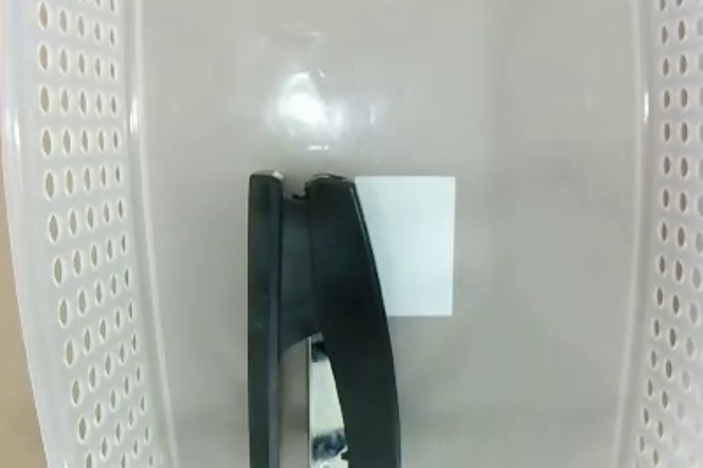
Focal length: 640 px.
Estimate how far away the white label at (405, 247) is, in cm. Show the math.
True size ≈ 4.9 cm
Edge pixels: (405, 178), (405, 315)
Apparent size = 315 − 178 = 137 px
Distance = focal length × true size ÷ apparent size = 640 × 4.9 ÷ 137 = 22.9 cm
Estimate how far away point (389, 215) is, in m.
0.222
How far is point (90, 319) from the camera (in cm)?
18.5
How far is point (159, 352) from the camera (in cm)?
23.5
